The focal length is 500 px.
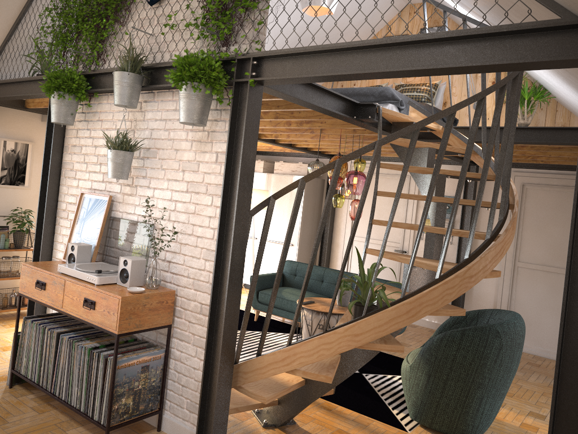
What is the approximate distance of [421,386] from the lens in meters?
3.82

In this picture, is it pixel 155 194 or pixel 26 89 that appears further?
pixel 26 89

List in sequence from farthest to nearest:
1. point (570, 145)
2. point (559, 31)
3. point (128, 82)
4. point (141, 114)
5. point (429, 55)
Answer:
1. point (570, 145)
2. point (141, 114)
3. point (128, 82)
4. point (429, 55)
5. point (559, 31)

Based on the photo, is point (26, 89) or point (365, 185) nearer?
point (365, 185)

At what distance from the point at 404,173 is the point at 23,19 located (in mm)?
4281

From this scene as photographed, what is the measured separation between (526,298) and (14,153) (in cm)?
662

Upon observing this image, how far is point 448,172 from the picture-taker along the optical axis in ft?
13.1

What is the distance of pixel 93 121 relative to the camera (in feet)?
13.6

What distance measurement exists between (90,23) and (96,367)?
2687 millimetres

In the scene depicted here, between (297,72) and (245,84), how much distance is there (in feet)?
1.30

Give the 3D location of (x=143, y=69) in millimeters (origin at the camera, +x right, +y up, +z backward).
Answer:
(-1072, 928, -3690)

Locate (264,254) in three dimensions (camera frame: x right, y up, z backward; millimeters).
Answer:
(-408, -968, -8317)

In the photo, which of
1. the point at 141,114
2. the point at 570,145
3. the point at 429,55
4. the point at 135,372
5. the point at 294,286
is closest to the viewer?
the point at 429,55

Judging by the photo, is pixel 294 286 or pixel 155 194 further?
pixel 294 286

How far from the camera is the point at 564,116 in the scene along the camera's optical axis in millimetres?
6289

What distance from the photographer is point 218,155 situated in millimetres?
3277

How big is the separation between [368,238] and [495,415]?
1.62 meters

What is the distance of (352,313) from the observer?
10.3 feet

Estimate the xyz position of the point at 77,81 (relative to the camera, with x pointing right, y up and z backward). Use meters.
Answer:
(-1.68, 0.91, -3.97)

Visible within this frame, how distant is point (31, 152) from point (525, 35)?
19.0 feet

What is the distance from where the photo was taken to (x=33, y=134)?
6160 millimetres

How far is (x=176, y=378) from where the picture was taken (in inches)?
133

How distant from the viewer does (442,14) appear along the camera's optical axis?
23.9 ft
